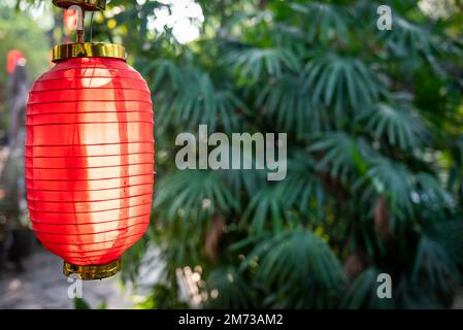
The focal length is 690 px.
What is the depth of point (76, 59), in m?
1.06
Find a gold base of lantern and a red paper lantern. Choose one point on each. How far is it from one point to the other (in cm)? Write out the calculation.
Gold base of lantern: pixel (88, 51), depth: about 105.8 cm
Red paper lantern: pixel (90, 157), depth: about 102.6 cm
Difference in the image plane: about 16.4 cm
Depth difference = 105.8 - 102.6 = 3.2 cm
Distance = sqrt(difference in the image plane^2 + depth difference^2) = sqrt(16.4^2 + 3.2^2) = 16.7 cm
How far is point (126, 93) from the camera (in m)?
1.07
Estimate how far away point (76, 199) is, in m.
1.04
